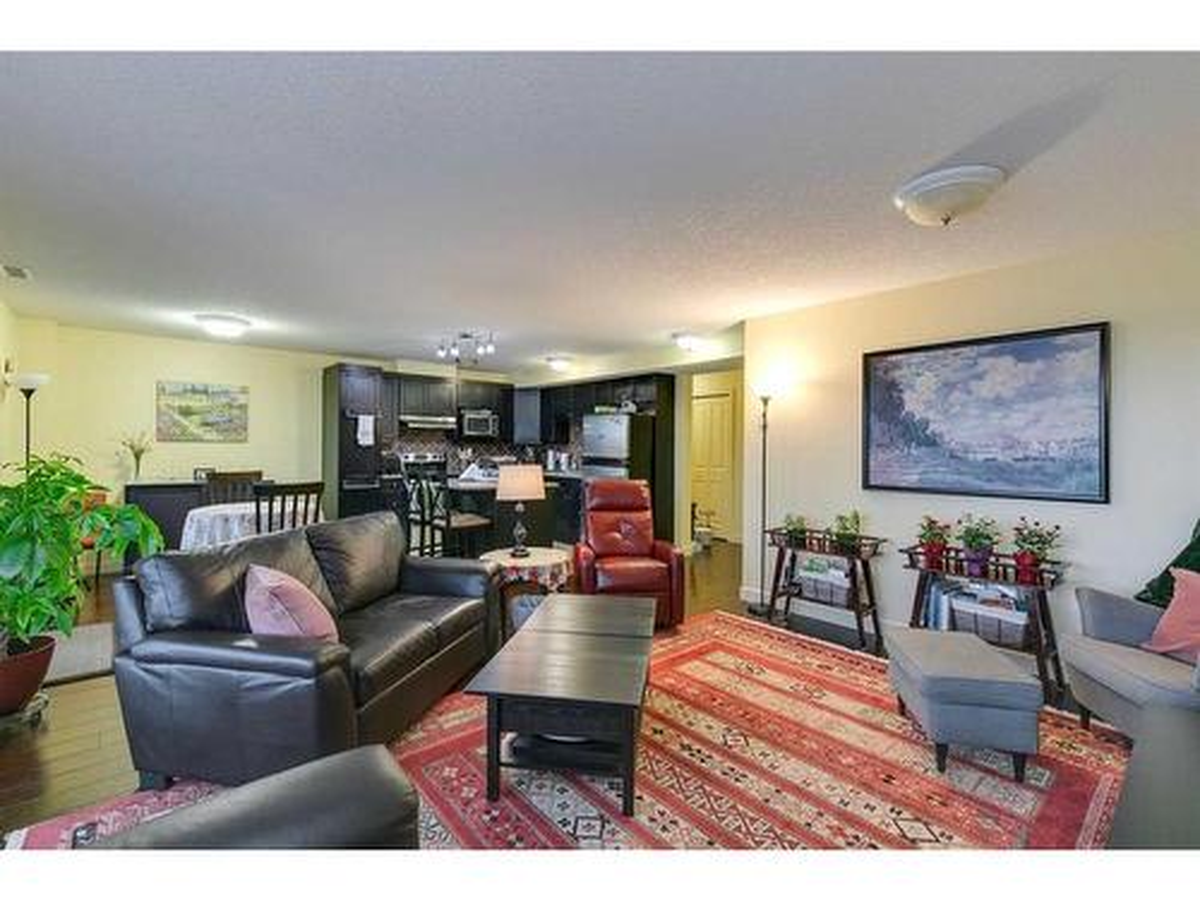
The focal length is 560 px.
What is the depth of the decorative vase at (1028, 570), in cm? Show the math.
Opposite edges: (1026, 550), (1026, 585)
True size: about 19.0 cm
Apparent size = 585 - 550 = 35 px
Distance = focal length * true size / apparent size = 560 * 19.0 / 35 = 304.0 cm
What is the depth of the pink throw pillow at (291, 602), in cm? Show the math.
Opposite edges: (245, 612), (331, 613)
True size: about 33.2 cm
Apparent size = sqrt((331 - 245)^2 + (613 - 612)^2) = 86 px
Distance = focal length * true size / apparent size = 560 * 33.2 / 86 = 216.2 cm
